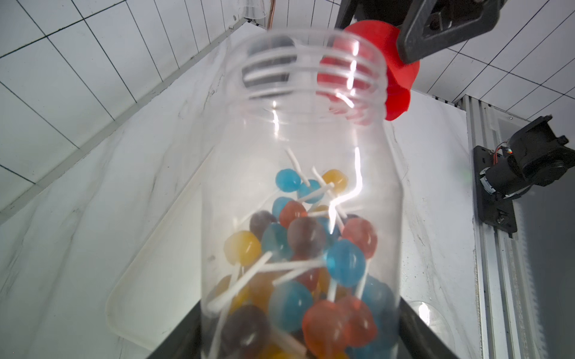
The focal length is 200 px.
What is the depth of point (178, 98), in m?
0.43
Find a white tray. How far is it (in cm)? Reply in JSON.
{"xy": [154, 294], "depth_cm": 26.4}
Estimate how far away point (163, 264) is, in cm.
28.0
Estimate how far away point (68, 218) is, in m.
0.29
